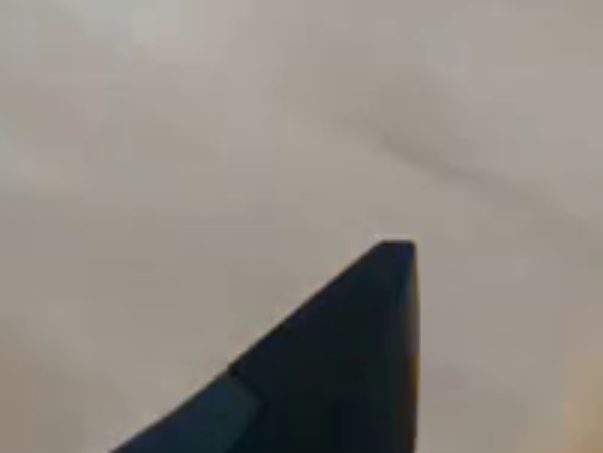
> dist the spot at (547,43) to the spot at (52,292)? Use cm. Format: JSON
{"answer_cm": 15.7}
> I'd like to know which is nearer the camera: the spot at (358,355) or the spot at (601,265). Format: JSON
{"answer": "spot at (358,355)"}
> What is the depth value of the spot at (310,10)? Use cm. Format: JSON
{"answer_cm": 29.1}
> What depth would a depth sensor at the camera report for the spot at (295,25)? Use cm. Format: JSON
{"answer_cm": 29.2}
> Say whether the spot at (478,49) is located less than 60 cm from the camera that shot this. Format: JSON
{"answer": true}
